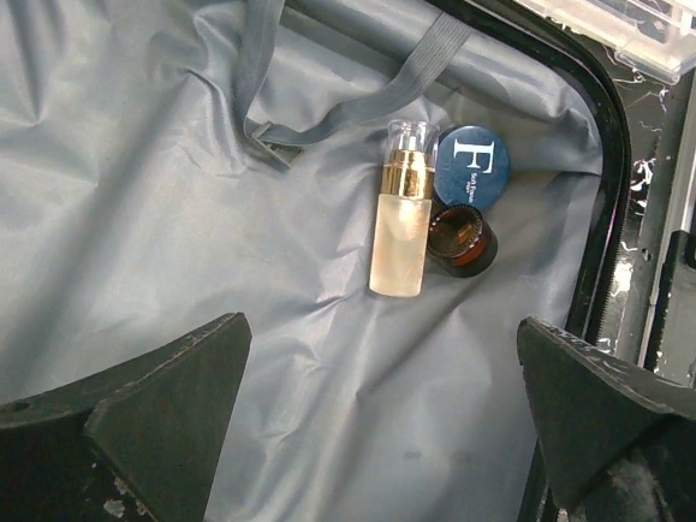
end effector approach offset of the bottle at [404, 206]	0.154 metres
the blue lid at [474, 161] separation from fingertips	0.227 metres
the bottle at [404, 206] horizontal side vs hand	Right
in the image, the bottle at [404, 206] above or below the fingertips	Above
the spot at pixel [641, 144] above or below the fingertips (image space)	Above
